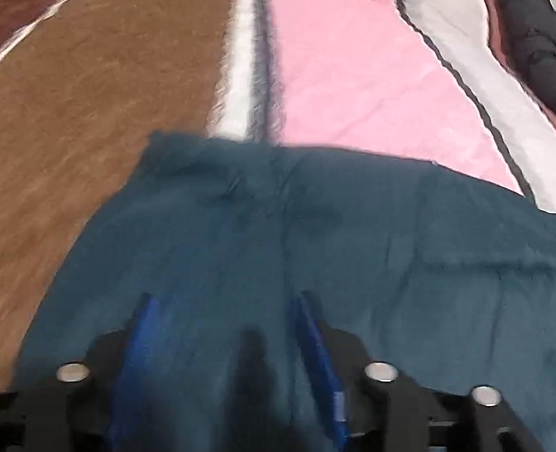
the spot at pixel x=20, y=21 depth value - 350 mm
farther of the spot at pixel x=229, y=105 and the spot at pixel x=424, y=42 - the spot at pixel x=424, y=42
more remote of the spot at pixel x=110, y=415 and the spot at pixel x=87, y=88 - the spot at pixel x=87, y=88
